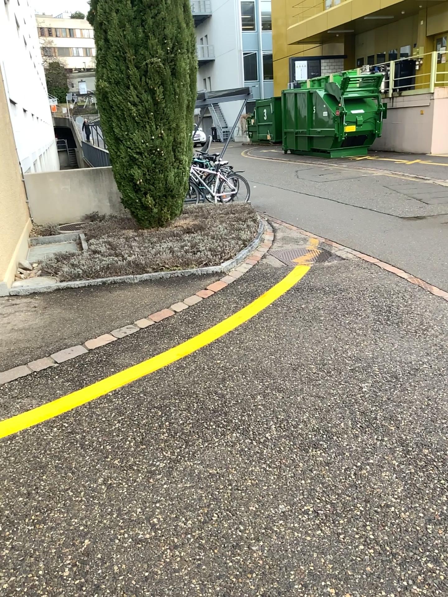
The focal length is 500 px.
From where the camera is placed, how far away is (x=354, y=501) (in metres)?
2.06

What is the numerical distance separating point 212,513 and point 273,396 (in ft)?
3.15

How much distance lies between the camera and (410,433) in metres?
2.47

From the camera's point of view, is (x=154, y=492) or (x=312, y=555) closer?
(x=312, y=555)

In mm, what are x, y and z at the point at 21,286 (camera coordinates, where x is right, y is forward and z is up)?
(-1926, 4730, 49)

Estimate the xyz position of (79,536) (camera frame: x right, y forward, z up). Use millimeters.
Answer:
(-558, 1928, -950)

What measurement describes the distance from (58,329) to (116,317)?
46cm

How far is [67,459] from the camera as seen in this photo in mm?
2371

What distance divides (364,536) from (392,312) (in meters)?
2.44

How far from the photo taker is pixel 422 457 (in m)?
2.31

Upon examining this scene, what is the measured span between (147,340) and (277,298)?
1292mm

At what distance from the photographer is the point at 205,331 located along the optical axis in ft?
12.4

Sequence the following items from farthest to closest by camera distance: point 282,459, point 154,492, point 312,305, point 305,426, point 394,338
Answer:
point 312,305
point 394,338
point 305,426
point 282,459
point 154,492

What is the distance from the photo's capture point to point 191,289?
4.62 meters

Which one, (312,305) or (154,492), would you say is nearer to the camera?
(154,492)

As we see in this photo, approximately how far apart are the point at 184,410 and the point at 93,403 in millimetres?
536

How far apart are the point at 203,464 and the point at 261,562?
1.95ft

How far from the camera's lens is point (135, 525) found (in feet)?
6.49

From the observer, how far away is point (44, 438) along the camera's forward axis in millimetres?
2541

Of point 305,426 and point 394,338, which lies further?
point 394,338

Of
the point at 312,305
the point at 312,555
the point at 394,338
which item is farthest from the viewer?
the point at 312,305

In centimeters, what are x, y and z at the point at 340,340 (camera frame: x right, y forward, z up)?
(84, 356, -35)

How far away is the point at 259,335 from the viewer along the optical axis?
145 inches
